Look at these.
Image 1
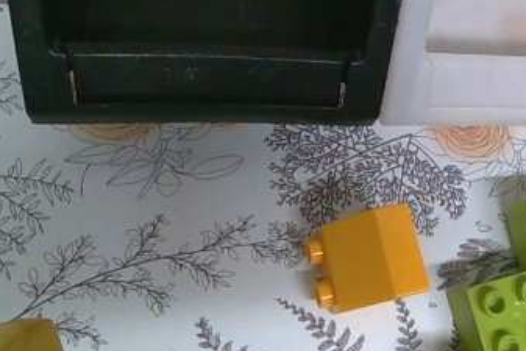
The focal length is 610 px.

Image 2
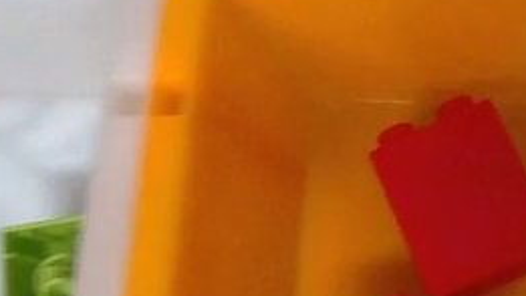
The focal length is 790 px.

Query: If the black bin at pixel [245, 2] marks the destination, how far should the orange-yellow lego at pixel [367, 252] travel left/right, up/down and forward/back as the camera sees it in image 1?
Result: left by 2.0in / up by 3.8in / forward by 2.0in
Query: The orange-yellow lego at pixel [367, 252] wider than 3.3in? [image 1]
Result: no
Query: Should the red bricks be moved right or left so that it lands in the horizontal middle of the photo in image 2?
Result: left
